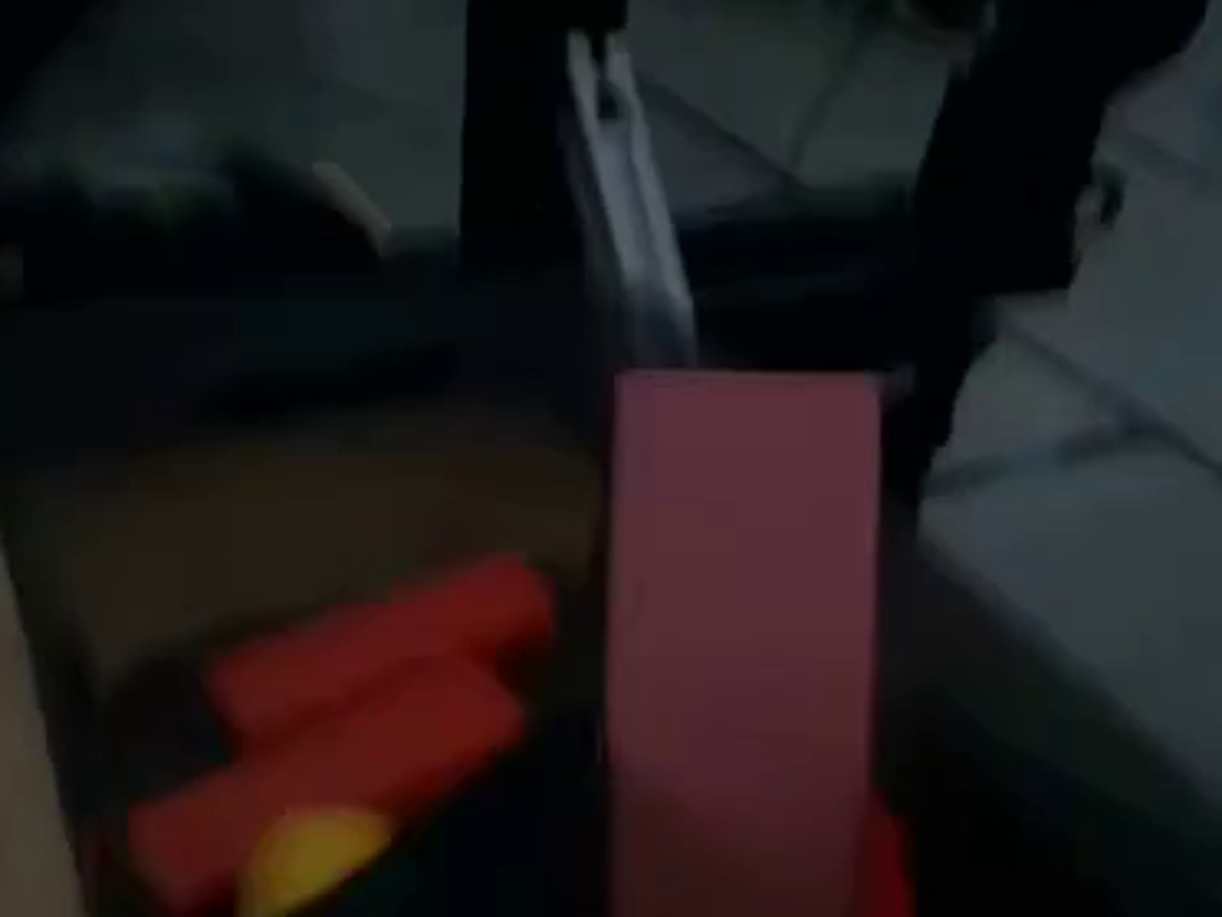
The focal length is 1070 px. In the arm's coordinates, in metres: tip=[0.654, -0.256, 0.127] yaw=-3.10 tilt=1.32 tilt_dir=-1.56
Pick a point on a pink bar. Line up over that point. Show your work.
Pink bar: pixel (747, 731)
Spot straight below the gripper: (759, 761)
Gap right in the image ≈ -0.005 m
Gap up in the image ≈ -0.013 m (as if seen from straight overhead; perspective puts the point's pixel above the landing spot)
Image right, in the arm's axes = (cos(yaw), sin(yaw)) = (cos(-3.10), sin(-3.10)) = (-0.999, -0.042)
Image up, in the arm's axes = (-sin(yaw), cos(yaw)) = (0.042, -0.999)
Move = gap right * image right + gap up * image up = -0.005 * (-0.999, -0.042) + (-0.013) * (0.042, -0.999) = (0.004, 0.013) m
New position = tip + move = (0.654, -0.256) + (0.004, 0.013) = (0.658, -0.243) m
Distance to move = sqrt(0.004^2 + 0.013^2) = 0.014 m
Lined up before moving (within 0.02 m)? 0.014 < 0.02, so yes
